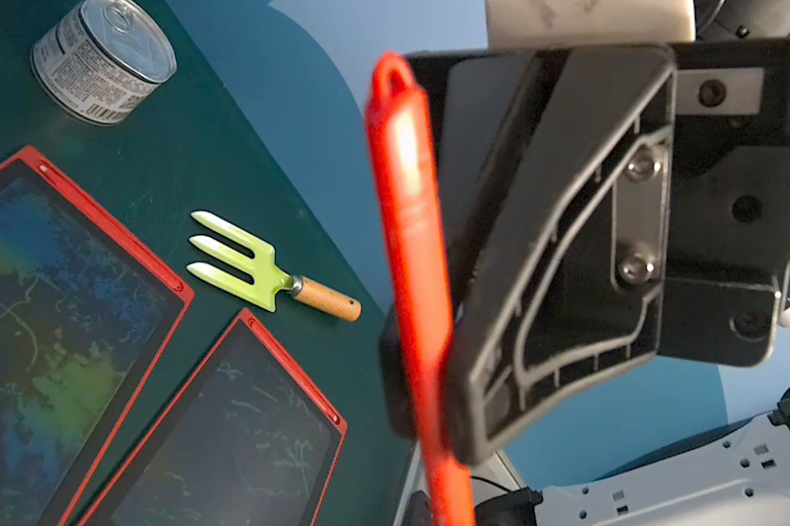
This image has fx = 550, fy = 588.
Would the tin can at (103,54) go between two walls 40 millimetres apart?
no
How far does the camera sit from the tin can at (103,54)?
384 millimetres
